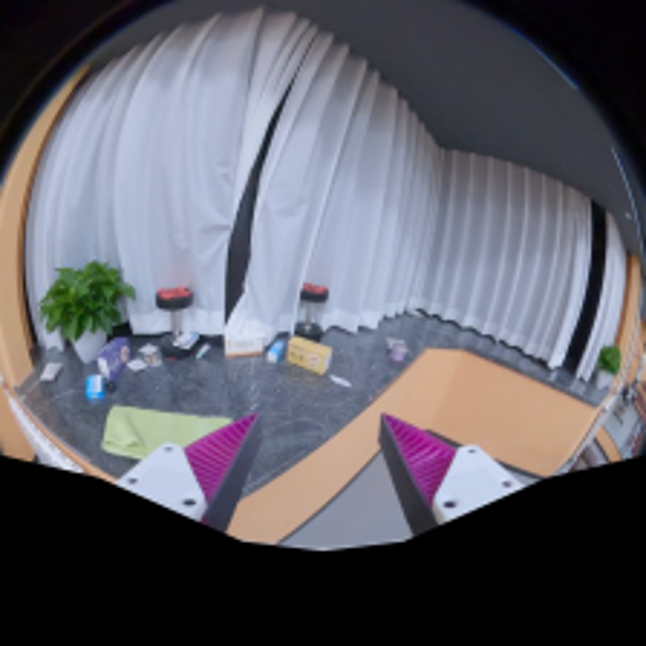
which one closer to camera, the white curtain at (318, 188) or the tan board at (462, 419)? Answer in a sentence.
It's the white curtain.
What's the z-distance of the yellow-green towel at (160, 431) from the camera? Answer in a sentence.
The camera is 53.2 cm from the yellow-green towel at (160, 431).
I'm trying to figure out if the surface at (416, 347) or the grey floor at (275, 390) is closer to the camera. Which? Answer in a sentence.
The grey floor at (275, 390) is closest.
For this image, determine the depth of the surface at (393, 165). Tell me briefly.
Close to 117.0 cm.
